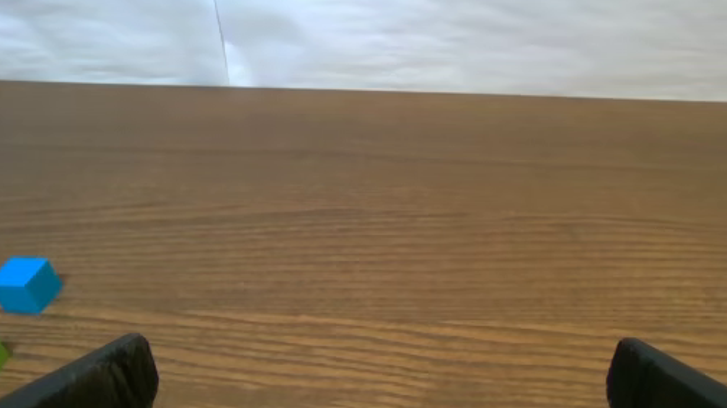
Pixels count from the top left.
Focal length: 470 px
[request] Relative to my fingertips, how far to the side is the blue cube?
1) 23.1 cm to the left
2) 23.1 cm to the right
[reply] 1
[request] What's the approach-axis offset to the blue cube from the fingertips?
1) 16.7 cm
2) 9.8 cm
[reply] 1
